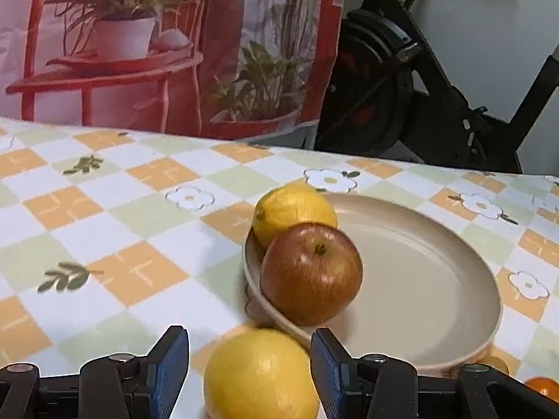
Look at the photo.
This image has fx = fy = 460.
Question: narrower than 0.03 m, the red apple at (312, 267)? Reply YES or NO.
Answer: NO

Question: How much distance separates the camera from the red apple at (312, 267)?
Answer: ~26.4 cm

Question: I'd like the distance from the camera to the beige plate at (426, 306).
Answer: ~32.5 cm

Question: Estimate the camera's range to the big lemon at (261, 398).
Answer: ~19.7 cm

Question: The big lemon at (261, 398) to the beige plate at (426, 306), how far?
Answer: ~18.2 cm

